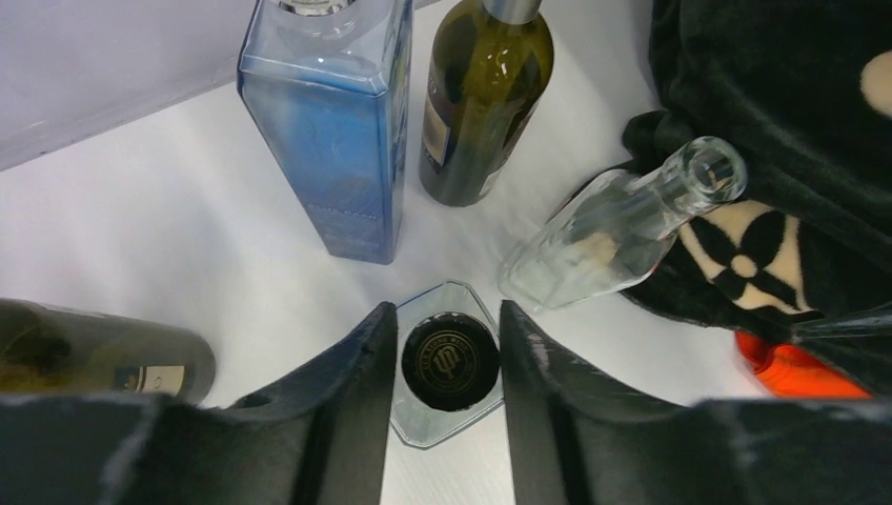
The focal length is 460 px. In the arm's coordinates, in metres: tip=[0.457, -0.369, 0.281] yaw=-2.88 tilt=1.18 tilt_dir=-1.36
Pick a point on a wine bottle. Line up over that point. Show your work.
Wine bottle: pixel (493, 49)
Spot straight below the gripper: (447, 310)
Error right in the image ≈ 0.030 m
Error up in the image ≈ 0.148 m
Image right, in the arm's axes = (cos(yaw), sin(yaw)) = (cos(-2.88), sin(-2.88)) = (-0.966, -0.259)
Image up, in the arm's axes = (-sin(yaw), cos(yaw)) = (0.259, -0.966)
Move = error right × image right + error up × image up = 0.030 × (-0.966, -0.259) + 0.148 × (0.259, -0.966) = (0.009, -0.151) m
Goal = tip + move = (0.457, -0.369) + (0.009, -0.151) = (0.466, -0.520) m
Length of the move = √(0.009² + (-0.151)²) = 0.151 m
Lined up already (within 0.02 m)? 0.151 ≥ 0.02, so no
